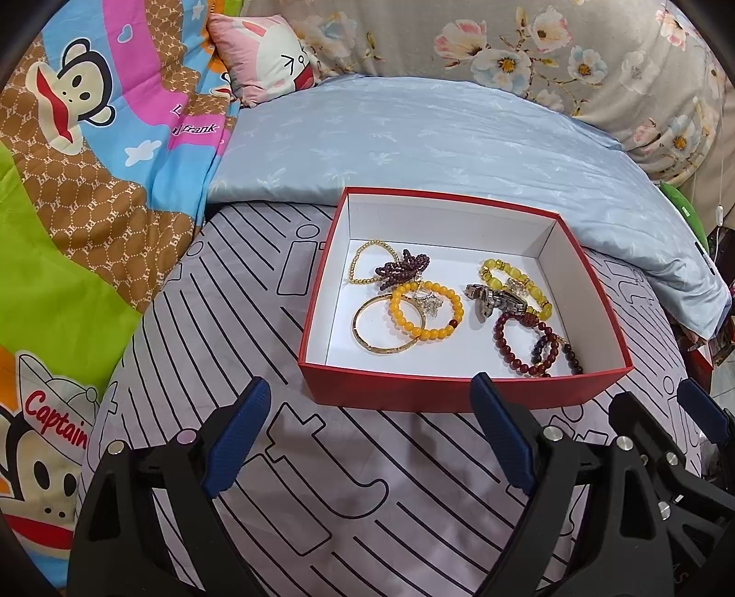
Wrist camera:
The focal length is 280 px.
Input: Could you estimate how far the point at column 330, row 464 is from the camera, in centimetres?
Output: 16.1 centimetres
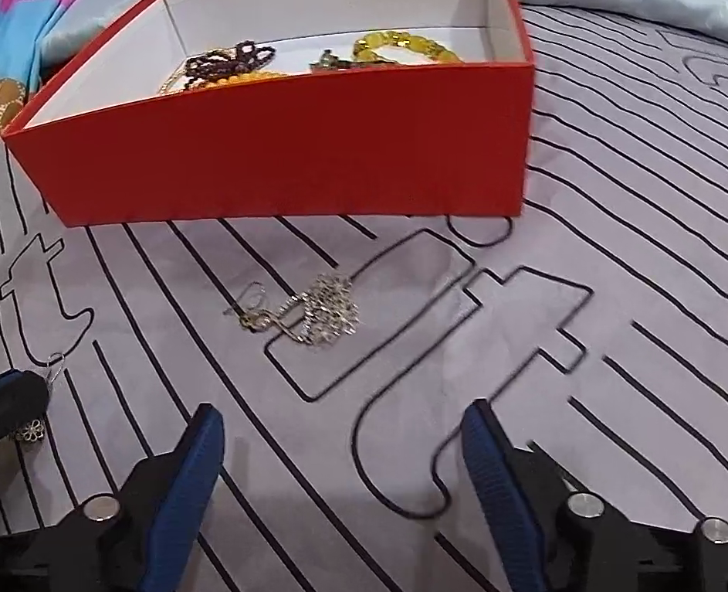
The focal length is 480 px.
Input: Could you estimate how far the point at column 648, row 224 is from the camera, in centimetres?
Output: 16.3 centimetres
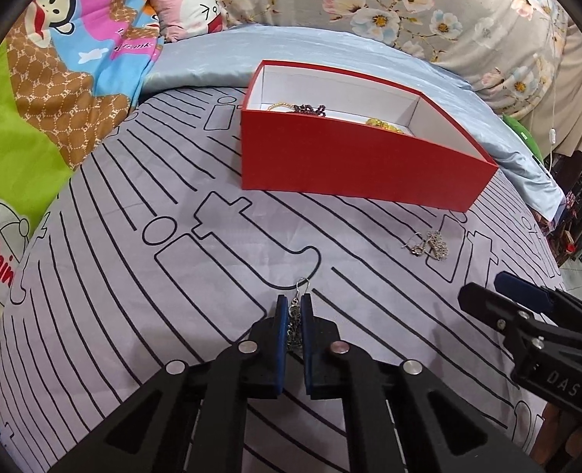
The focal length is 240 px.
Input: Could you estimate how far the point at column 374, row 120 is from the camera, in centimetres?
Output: 27.6 centimetres
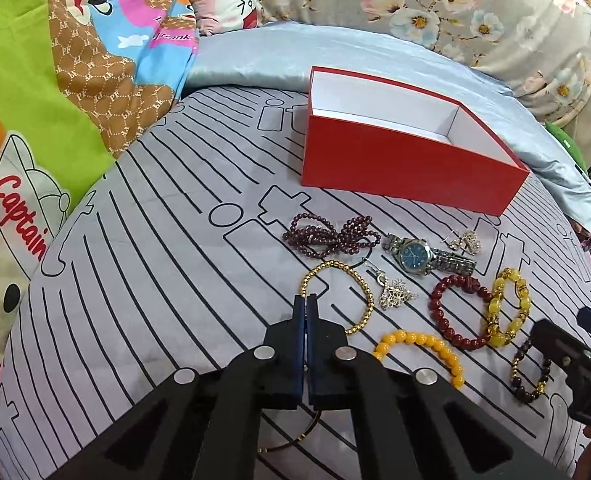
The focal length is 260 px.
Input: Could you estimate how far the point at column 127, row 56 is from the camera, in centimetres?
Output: 26.5 centimetres
